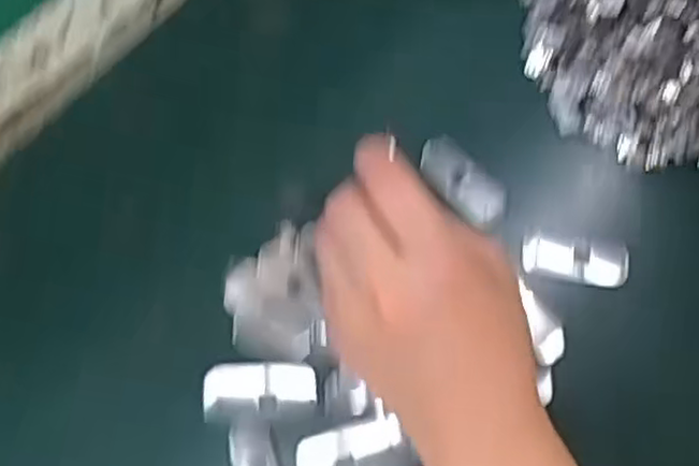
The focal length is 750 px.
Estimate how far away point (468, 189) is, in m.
0.36
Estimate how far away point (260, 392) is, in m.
0.32
